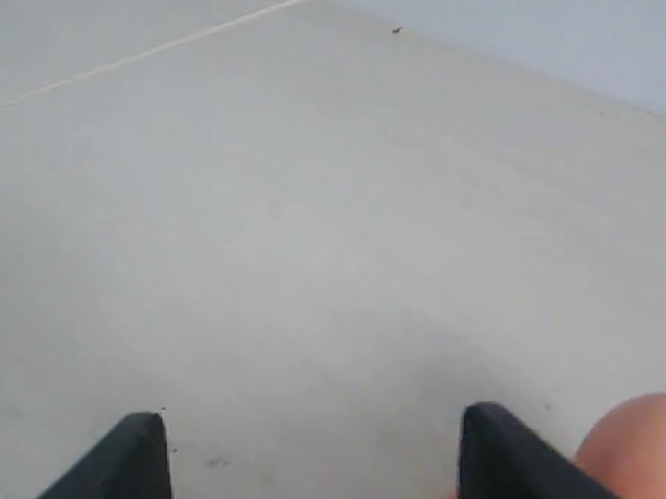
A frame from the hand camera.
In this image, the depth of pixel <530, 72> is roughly 502 millimetres.
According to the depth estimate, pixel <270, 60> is 553 millimetres from the camera.
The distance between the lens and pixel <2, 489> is 268 millimetres.
